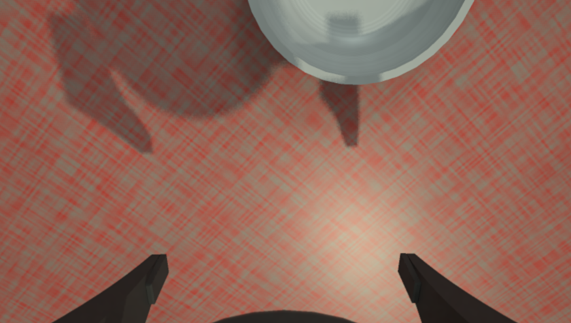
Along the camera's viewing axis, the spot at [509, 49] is 15.2 centimeters out.
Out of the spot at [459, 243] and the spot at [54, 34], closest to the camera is the spot at [54, 34].
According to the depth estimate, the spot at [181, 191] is 17.2 centimeters from the camera.
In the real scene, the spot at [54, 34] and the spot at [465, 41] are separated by 16.5 centimeters, point to point.
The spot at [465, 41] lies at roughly 15.0 centimeters from the camera.
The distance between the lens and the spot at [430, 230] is 18.5 centimeters.
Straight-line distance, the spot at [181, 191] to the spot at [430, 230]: 12.5 centimeters.
